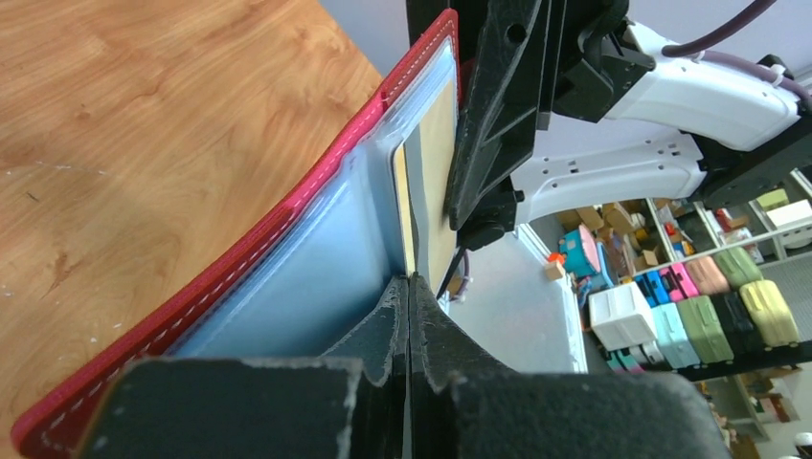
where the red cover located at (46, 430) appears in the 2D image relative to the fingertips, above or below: below
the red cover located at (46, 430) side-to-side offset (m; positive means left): 0.055
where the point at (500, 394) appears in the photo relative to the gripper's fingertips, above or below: below
